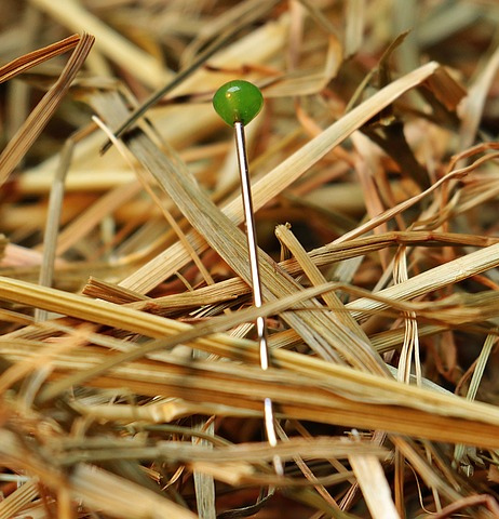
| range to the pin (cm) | 9.1 |
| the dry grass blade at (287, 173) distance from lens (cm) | 9.7 |
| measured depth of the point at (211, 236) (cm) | 9.3 |
